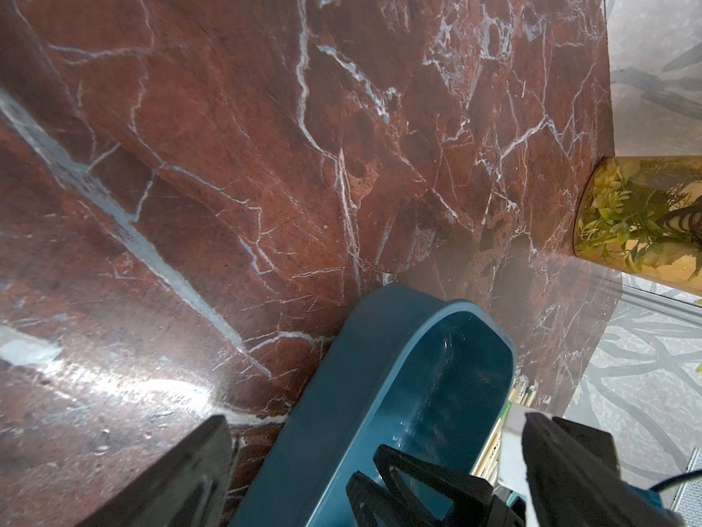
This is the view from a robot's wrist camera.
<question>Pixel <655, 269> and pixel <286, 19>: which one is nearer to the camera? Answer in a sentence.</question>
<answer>Comparing pixel <655, 269> and pixel <286, 19>, the smaller distance from the camera belongs to pixel <286, 19>.</answer>
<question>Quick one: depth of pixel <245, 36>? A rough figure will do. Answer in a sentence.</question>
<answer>In camera coordinates, pixel <245, 36> has a depth of 131 mm.</answer>
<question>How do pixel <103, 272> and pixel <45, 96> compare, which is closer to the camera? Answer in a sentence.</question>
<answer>Of pixel <103, 272> and pixel <45, 96>, nearest the camera position is pixel <45, 96>.</answer>
